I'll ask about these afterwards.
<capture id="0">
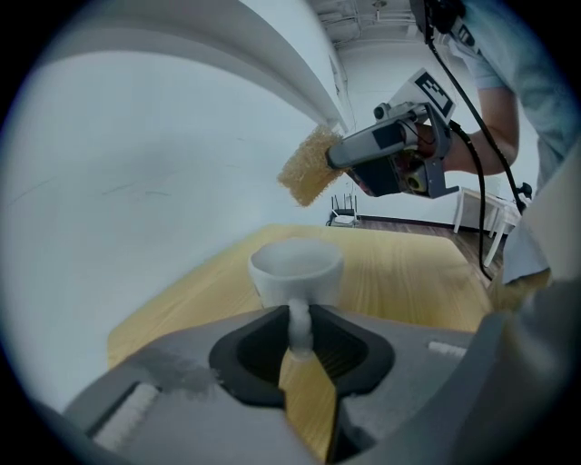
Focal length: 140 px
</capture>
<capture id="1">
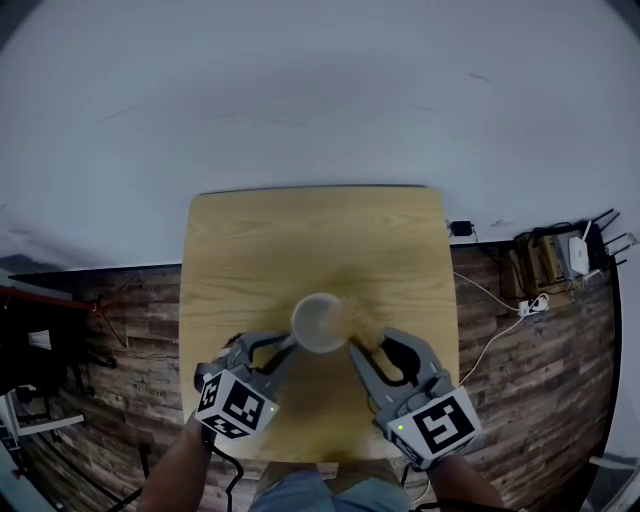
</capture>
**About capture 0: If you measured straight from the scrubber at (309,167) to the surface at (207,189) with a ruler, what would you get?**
approx. 12.4 inches

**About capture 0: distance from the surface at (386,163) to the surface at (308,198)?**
approx. 4.6 inches

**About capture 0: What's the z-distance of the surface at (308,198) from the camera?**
approx. 5.8 inches

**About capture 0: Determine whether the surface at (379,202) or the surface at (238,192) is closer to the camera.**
the surface at (238,192)

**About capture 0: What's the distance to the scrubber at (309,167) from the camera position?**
approx. 5.2 inches

